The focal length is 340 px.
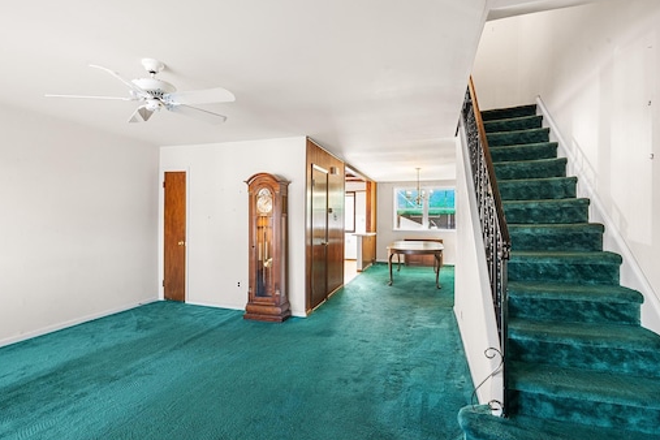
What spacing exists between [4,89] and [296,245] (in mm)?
3295

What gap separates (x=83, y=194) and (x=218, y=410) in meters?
3.42

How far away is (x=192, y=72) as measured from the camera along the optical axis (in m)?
2.60

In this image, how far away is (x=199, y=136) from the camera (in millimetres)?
4582

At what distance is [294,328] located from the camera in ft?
13.2

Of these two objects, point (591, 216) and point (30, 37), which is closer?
point (30, 37)

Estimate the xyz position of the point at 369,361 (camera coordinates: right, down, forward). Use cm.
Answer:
(35, 130, 310)

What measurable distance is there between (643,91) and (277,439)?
3.20 metres

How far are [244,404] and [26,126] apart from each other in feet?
12.2

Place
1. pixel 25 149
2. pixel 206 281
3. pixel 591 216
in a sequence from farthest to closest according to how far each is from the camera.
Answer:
pixel 206 281 > pixel 25 149 > pixel 591 216

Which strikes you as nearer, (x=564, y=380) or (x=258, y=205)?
(x=564, y=380)

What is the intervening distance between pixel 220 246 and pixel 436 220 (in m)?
6.38

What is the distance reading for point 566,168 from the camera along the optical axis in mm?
3401

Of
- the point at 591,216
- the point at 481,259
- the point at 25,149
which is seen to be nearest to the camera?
the point at 481,259

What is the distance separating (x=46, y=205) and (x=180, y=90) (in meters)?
2.28

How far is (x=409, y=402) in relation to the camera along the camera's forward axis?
240cm

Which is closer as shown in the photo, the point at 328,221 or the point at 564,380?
the point at 564,380

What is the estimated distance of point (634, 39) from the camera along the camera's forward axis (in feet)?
8.09

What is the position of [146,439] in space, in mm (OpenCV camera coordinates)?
(-1089, 1300, 1937)

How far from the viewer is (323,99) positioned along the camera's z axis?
10.6 feet

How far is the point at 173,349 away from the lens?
10.8ft

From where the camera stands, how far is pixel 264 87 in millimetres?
2935

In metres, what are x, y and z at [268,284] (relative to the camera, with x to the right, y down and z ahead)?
(-0.81, 0.85, 4.41)
